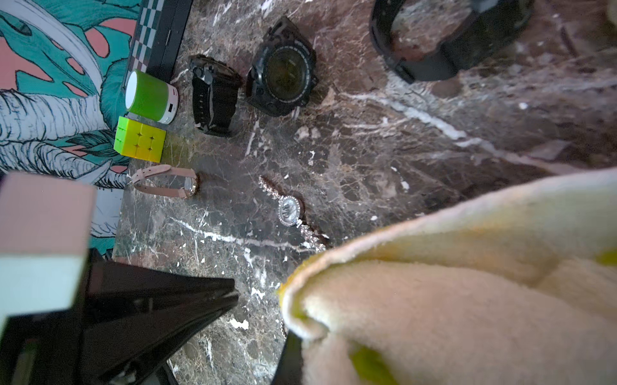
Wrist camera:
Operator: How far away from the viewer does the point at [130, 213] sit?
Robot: 45.8 cm
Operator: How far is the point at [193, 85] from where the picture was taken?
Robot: 26.8 cm
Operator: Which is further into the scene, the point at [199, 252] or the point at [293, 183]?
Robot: the point at [199, 252]
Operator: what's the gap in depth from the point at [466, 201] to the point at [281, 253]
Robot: 7.8 cm
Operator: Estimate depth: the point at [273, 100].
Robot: 17.5 cm
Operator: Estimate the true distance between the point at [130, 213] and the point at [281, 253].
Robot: 43.5 cm
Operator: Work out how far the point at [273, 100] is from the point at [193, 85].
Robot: 15.6 cm
